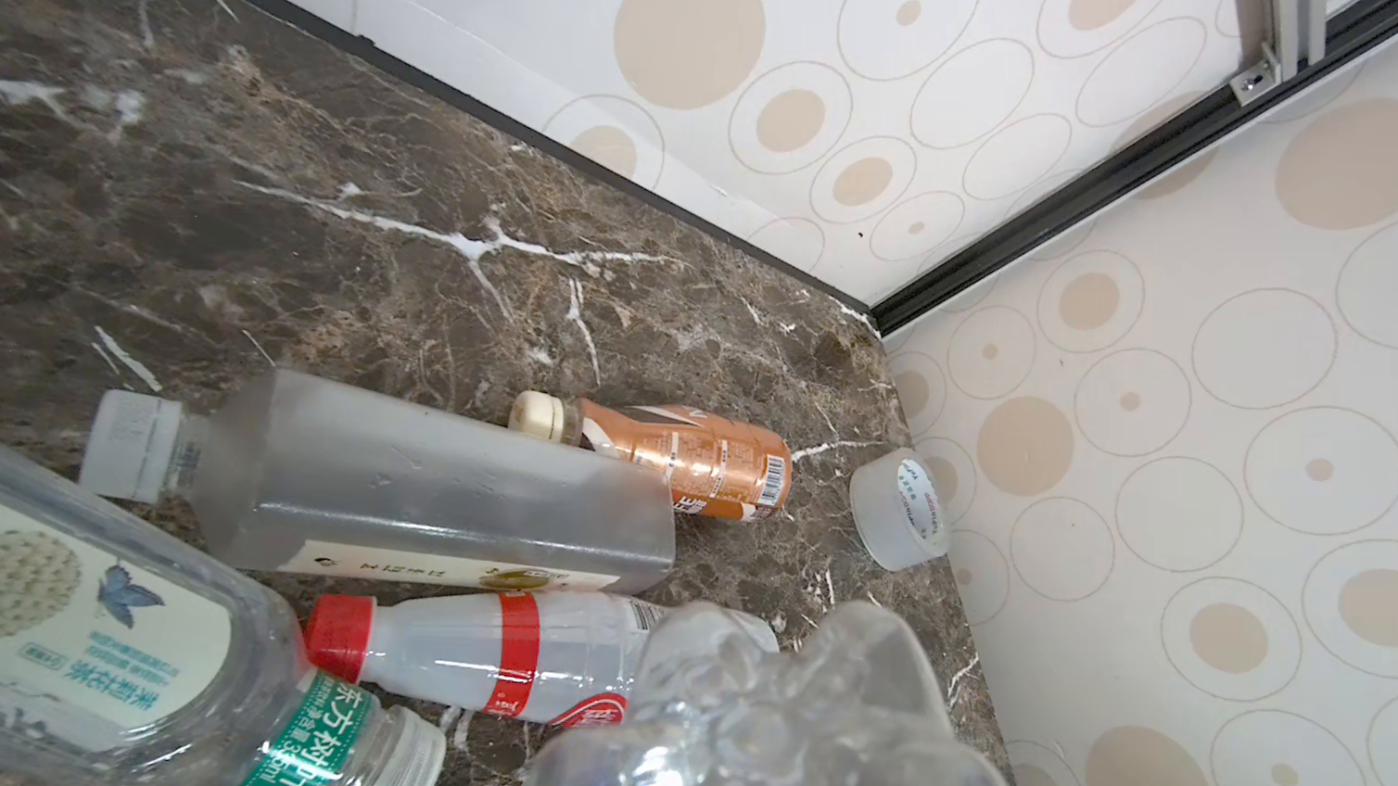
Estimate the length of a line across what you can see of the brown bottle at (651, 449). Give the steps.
Real size ≈ 16.4 cm
Edges: (511, 409), (788, 489)
Size in pixels = √((788 - 511)² + (489 - 409)²) = 288 px
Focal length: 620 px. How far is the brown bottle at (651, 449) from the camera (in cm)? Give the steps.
Depth = focal length × real size / size in pixels = 620 × 16.4 / 288 = 35.3 cm
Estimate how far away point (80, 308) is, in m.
0.217
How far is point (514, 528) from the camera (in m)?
0.250
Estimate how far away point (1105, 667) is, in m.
0.632
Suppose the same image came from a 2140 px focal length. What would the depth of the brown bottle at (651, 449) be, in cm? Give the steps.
Depth = focal length × real size / size in pixels = 2140 × 16.4 / 288 = 121.9 cm
